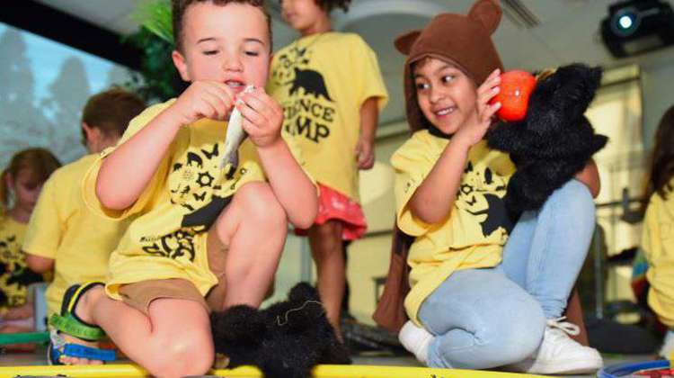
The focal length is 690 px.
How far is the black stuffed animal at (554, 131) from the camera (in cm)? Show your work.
Endpoints: (598, 67), (510, 217)
Physical span ≈ 33.4 cm
Span in pixels = √((598 - 510)² + (217 - 67)²) = 174 px
Distance from the camera = focal length · physical span / span in pixels = 690 · 33.4 / 174 = 132.4 cm
